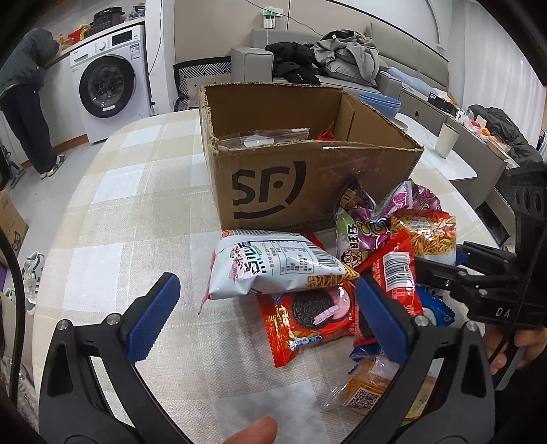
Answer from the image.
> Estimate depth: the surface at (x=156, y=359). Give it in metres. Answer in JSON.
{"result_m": 0.157}
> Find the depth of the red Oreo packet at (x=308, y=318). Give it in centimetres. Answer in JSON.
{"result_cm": 16.5}
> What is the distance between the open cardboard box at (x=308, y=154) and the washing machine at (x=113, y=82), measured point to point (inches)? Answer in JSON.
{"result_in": 74.5}
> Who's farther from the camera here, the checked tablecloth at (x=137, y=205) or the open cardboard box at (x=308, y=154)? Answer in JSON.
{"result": "checked tablecloth"}
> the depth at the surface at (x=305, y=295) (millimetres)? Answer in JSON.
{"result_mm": 176}
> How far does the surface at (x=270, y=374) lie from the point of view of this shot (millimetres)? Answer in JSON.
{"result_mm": 165}
